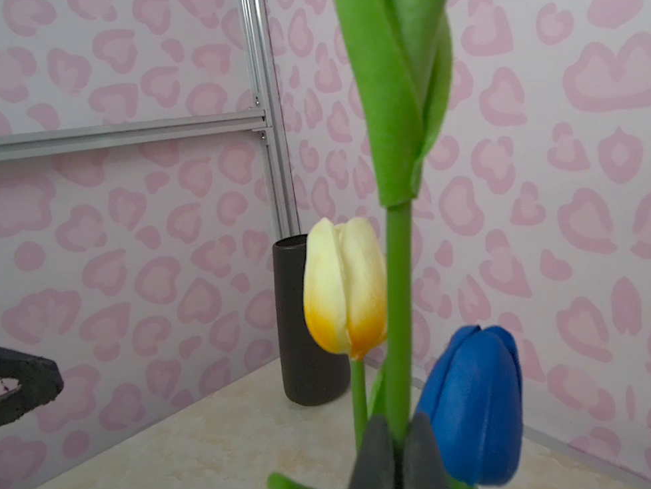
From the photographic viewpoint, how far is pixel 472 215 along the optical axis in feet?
1.77

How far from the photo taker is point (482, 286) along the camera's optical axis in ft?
1.81

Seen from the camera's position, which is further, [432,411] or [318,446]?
[318,446]

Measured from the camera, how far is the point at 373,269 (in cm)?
15.6

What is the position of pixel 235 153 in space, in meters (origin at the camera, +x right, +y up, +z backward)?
(-0.155, 0.156, -0.824)

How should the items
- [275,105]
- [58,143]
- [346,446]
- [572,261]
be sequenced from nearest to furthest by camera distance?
[572,261] → [346,446] → [58,143] → [275,105]

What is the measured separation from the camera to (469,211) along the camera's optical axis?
0.54 metres

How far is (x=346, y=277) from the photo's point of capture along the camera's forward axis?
0.15m

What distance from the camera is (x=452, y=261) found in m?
0.58

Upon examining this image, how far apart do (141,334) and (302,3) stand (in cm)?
55.7

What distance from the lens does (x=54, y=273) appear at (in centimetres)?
70.4

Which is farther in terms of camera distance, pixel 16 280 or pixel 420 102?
pixel 16 280

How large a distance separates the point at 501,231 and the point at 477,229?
0.114ft

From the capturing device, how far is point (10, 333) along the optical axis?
27.06 inches

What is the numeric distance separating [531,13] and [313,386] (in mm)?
521

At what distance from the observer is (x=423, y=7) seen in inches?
2.50

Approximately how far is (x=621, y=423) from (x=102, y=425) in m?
0.71

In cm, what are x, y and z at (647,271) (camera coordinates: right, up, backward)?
(30.5, -2.5, -38.8)

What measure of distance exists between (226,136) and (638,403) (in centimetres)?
70.1

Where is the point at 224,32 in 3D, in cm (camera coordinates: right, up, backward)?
(-17.4, 35.0, -78.5)

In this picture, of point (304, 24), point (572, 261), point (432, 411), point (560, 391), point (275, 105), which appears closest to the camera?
point (432, 411)

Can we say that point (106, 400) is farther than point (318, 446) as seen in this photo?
Yes

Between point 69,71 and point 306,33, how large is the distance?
0.34 meters
